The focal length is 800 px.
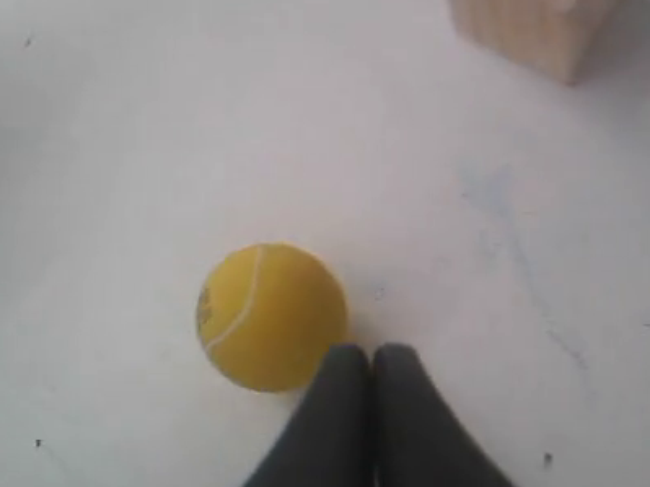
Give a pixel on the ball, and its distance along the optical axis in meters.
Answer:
[271,318], 0.296 meters

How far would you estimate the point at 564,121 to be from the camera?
36.8cm

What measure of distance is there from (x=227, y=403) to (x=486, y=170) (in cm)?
15.6

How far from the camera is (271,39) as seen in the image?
418mm

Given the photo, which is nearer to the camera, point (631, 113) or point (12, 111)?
point (631, 113)

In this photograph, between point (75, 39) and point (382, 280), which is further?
point (75, 39)

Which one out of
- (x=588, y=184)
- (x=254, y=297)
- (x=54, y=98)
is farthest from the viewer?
(x=54, y=98)

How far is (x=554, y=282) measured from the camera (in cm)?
34.2

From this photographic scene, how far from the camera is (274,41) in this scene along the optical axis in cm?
41.7

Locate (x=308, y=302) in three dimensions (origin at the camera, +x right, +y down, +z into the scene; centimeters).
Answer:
(-0.6, 2.2, 30.4)

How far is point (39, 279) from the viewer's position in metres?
0.395

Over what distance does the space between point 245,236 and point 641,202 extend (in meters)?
0.179

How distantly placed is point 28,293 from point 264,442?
140mm

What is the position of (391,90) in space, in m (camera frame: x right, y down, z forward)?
(0.033, -0.075, 0.392)

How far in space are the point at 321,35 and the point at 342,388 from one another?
1.078 ft

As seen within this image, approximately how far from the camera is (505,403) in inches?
12.93

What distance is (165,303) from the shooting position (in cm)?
37.5

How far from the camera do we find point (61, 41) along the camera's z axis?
44.7cm
